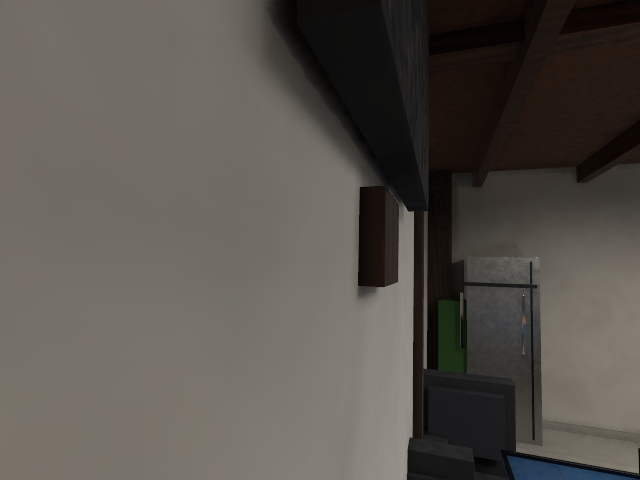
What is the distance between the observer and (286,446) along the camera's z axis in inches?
11.08

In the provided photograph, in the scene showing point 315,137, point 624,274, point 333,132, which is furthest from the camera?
point 624,274

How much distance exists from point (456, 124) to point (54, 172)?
3.218m

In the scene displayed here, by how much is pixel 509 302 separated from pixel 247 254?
411.5 centimetres

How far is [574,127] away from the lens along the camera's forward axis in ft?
9.630

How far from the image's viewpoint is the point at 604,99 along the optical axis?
2442mm

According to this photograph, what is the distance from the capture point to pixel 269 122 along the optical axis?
0.252 metres

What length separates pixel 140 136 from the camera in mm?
144

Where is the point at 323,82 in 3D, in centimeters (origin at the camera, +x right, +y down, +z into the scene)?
(0.4, -16.5, 36.8)

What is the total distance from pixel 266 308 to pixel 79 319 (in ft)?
0.452

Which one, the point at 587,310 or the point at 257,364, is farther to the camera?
the point at 587,310

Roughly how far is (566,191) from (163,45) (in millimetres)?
4899

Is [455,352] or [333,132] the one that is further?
[455,352]

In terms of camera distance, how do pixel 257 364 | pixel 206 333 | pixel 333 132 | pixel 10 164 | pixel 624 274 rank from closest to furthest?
pixel 10 164 < pixel 206 333 < pixel 257 364 < pixel 333 132 < pixel 624 274

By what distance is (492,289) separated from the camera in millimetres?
3789

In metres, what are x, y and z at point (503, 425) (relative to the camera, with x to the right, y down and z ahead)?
(1.129, 1.141, 2.160)

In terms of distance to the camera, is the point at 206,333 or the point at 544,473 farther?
the point at 544,473

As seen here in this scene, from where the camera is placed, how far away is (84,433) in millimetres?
122

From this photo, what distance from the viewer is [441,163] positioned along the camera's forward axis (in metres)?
4.055

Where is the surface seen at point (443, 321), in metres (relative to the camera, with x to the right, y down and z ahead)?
(1.397, 0.922, 3.972)

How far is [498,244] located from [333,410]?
440.8cm

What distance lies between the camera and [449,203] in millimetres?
4279

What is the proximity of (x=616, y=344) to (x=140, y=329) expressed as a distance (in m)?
5.043
